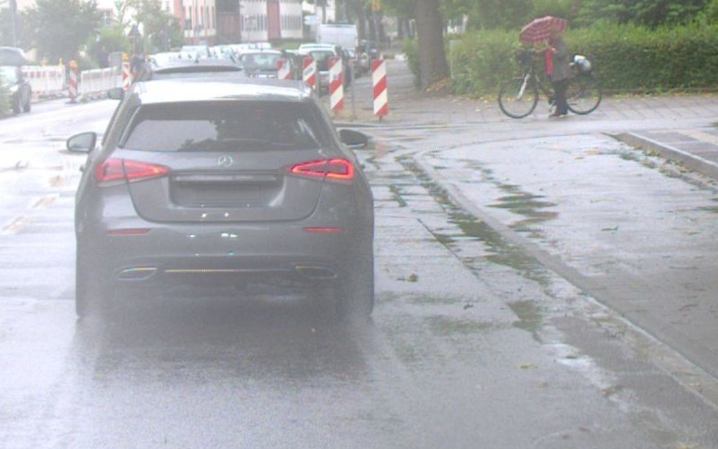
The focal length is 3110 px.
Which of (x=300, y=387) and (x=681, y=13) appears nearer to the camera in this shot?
(x=300, y=387)

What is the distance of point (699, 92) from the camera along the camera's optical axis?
200ft

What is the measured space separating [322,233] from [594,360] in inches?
83.3

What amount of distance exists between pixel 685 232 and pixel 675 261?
337 centimetres

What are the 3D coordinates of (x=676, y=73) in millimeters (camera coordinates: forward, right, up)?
(62144, 6322, 2995)

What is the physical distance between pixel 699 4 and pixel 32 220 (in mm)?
48192

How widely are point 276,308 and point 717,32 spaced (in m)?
44.6

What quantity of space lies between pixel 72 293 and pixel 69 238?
0.32m

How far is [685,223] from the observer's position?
27339mm

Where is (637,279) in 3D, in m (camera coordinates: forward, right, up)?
(20.90, 1.86, -0.36)

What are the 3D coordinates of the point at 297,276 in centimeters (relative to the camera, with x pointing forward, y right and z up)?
(1741, -34, -29)

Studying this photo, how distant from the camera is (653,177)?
3507 cm

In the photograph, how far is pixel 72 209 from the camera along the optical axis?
1739 centimetres

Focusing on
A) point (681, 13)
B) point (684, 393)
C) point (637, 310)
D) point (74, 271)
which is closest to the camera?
point (684, 393)

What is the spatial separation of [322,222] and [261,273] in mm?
443

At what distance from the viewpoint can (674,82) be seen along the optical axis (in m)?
62.2

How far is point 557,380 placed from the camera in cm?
1503

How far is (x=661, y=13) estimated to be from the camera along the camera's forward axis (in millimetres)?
65035

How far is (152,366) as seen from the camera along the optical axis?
57.1ft

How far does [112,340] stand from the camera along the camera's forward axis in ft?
56.4

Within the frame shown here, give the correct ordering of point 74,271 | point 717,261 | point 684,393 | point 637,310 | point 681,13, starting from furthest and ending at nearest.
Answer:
1. point 681,13
2. point 717,261
3. point 637,310
4. point 74,271
5. point 684,393

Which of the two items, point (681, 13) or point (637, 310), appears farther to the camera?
point (681, 13)

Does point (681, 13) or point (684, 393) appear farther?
point (681, 13)
